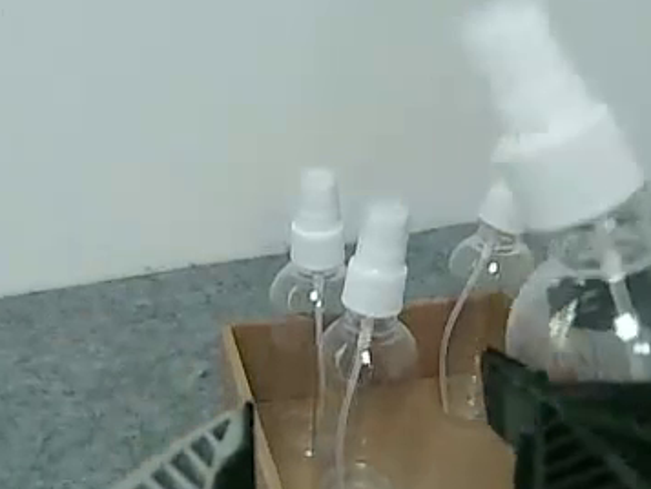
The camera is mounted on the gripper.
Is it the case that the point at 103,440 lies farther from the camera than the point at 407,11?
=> no
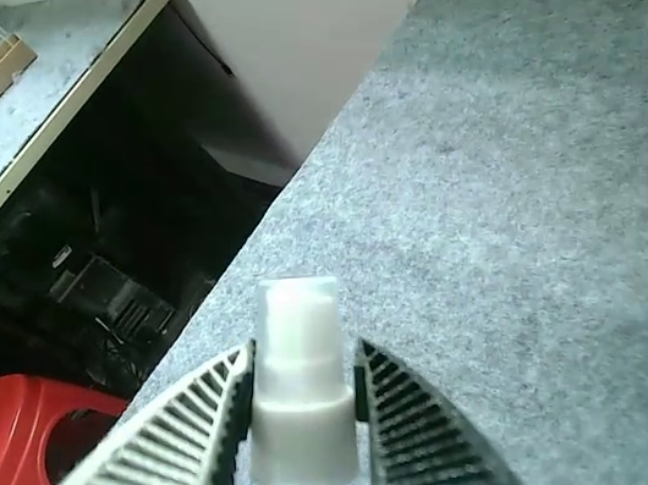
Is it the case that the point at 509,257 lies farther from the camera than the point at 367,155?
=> no
